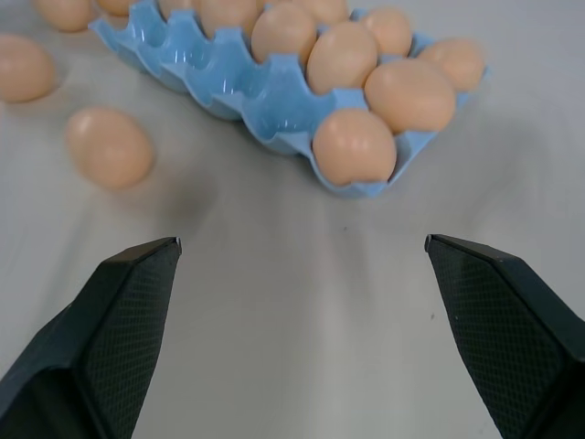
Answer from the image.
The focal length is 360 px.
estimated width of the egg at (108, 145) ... 4 centimeters
